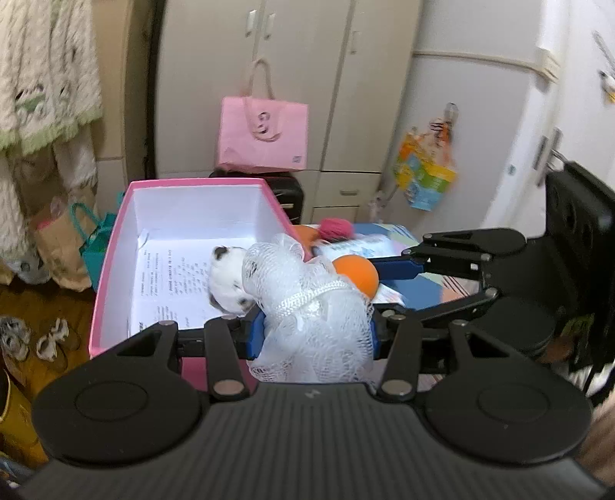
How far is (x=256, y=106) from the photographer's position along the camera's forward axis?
3.066 ft

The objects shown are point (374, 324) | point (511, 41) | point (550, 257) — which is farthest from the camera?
point (511, 41)

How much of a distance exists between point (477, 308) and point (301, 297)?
0.098m

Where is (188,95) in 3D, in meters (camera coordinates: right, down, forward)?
(-0.439, -0.507, 0.877)

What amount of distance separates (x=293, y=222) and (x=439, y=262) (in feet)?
2.893

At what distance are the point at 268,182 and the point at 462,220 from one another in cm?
71.2

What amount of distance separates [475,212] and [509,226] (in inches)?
6.18

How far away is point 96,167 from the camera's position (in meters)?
0.956

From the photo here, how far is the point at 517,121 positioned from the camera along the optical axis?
66.1 centimetres

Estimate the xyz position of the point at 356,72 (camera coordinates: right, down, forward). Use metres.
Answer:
(0.189, -0.685, 1.044)

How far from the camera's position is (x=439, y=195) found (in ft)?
3.262

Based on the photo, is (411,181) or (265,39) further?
(411,181)

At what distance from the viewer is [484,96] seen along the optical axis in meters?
0.775

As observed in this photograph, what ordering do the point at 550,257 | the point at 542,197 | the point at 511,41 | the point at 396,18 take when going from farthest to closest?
the point at 396,18, the point at 542,197, the point at 511,41, the point at 550,257

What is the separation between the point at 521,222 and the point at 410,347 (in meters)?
1.067

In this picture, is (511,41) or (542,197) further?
(542,197)

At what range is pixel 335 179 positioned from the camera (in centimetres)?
132.0

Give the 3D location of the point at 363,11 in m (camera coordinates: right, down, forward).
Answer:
(0.217, -0.919, 0.888)

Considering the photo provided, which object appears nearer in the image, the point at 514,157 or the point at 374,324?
the point at 374,324

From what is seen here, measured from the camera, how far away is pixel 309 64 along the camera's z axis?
0.964 metres

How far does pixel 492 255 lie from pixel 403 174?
0.980 metres

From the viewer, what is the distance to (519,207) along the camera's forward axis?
814 millimetres

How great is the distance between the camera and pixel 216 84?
0.893 m
